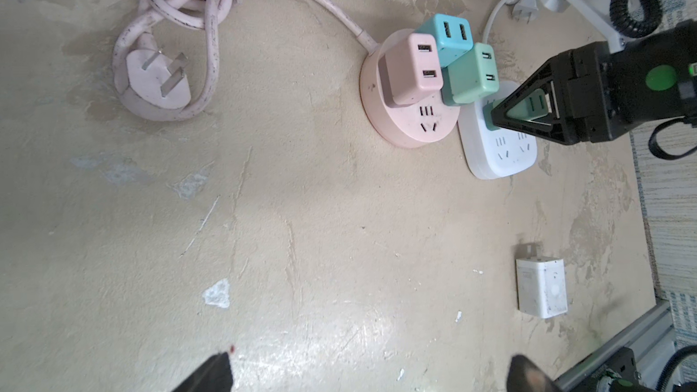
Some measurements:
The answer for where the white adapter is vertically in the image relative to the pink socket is down.
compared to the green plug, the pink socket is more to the left in this shot.
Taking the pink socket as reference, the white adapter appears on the right side in the photo.
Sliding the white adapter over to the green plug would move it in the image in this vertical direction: up.
